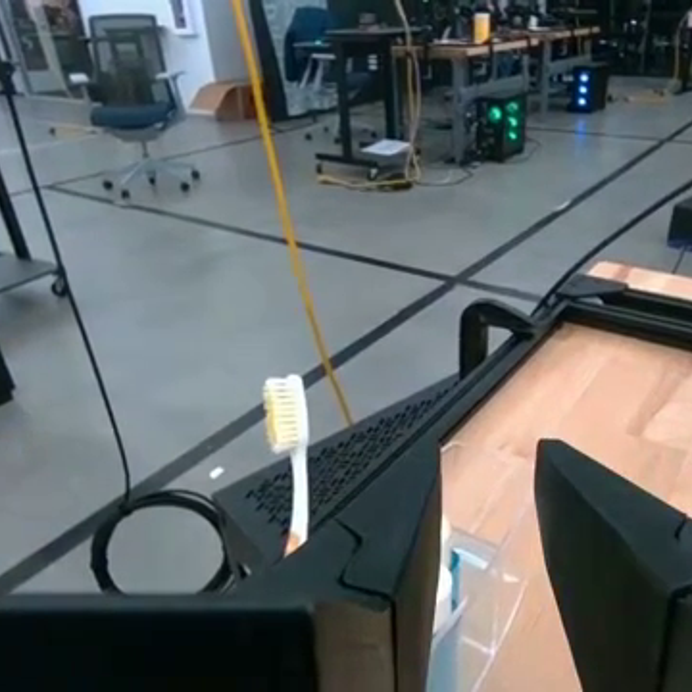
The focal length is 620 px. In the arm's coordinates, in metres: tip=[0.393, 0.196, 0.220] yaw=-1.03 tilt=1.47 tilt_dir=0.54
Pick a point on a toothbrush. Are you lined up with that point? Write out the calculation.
Toothbrush: at (287, 421)
Going straight down, the gripper lands: below the picture
Gap right in the picture ≈ -0.070 m
Gap up in the picture ≈ 0.127 m
Picture right, in the arm's axes = (cos(yaw), sin(yaw)) = (cos(-1.03), sin(-1.03)) = (0.515, -0.857)
Picture up, in the arm's axes = (-sin(yaw), cos(yaw)) = (0.857, 0.515)
Move = gap right × picture right + gap up × picture up = -0.070 × (0.515, -0.857) + 0.127 × (0.857, 0.515) = (0.073, 0.125) m
New position = tip + move = (0.393, 0.196) + (0.073, 0.125) = (0.466, 0.321) m
Length of the move = √(0.073² + 0.125²) = 0.145 m
Lined up (within 0.02 m)? 0.145 ≥ 0.02, so no
